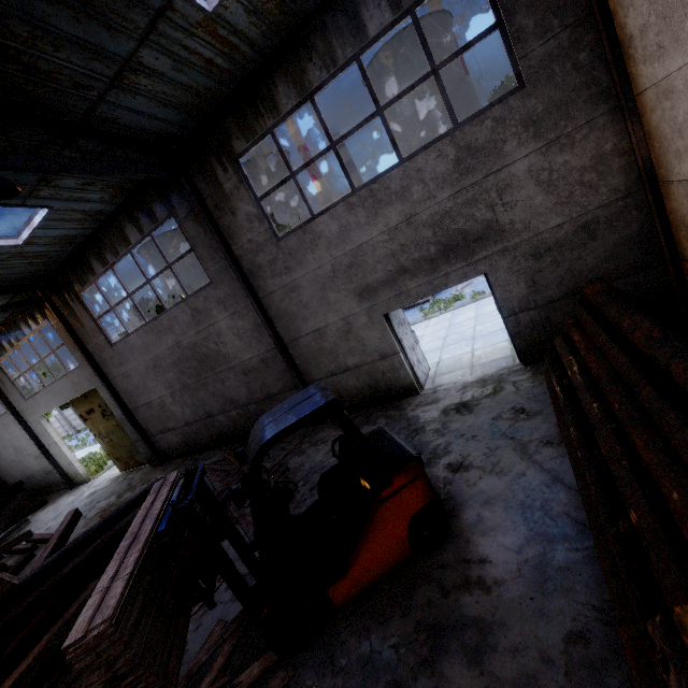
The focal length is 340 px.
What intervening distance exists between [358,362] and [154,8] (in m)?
7.26

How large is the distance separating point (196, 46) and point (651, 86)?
277 inches

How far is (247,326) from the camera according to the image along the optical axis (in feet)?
31.4

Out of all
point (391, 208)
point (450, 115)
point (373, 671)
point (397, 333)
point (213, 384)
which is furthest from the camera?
point (213, 384)

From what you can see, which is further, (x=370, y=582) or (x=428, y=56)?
(x=428, y=56)

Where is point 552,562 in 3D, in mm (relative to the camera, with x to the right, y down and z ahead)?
(2142, 2253, 3543)

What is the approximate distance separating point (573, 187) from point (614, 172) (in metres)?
0.57

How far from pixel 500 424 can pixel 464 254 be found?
10.9ft

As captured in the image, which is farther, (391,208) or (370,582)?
(391,208)

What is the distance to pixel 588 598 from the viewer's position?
3125mm

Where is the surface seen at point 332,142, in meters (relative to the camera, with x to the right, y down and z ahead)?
(-0.23, -4.12, 7.03)

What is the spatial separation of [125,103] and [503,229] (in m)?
7.46

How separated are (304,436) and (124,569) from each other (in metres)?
6.13

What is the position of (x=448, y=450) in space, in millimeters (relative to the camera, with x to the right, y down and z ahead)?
(1821, 1858, 5977)

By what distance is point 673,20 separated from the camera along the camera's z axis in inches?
149

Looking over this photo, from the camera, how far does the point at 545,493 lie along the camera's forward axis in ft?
14.1

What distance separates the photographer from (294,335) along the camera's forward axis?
9.14 m

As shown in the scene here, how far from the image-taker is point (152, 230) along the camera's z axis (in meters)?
9.55

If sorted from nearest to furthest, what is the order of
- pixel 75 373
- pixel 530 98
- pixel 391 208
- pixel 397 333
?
pixel 530 98 → pixel 391 208 → pixel 397 333 → pixel 75 373

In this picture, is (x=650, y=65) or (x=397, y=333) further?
(x=397, y=333)

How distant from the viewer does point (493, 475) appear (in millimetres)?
4980

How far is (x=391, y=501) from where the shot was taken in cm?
405

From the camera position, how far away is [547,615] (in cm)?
315
